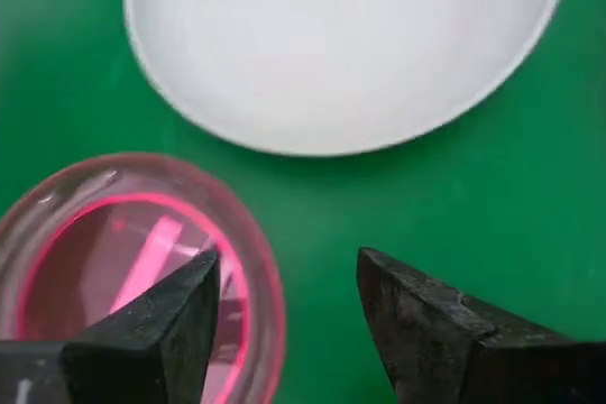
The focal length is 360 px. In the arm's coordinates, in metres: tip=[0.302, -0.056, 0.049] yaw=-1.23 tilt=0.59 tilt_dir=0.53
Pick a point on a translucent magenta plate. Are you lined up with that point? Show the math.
Translucent magenta plate: pixel (125, 269)
Going straight down, the gripper lands at: (296, 277)
Gap right in the image: about -0.087 m
Gap up in the image: about 0.004 m
Image right, in the arm's axes = (cos(yaw), sin(yaw)) = (cos(-1.23), sin(-1.23)) = (0.334, -0.942)
Image up, in the arm's axes = (-sin(yaw), cos(yaw)) = (0.942, 0.334)
Move = gap right * image right + gap up * image up = -0.087 * (0.334, -0.942) + 0.004 * (0.942, 0.334) = (-0.025, 0.083) m
Goal = tip + move = (0.302, -0.056) + (-0.025, 0.083) = (0.277, 0.027) m
Length of the move = sqrt((-0.025)^2 + 0.083^2) = 0.087 m
Lined up (within 0.02 m)? 0.087 >= 0.02, so no
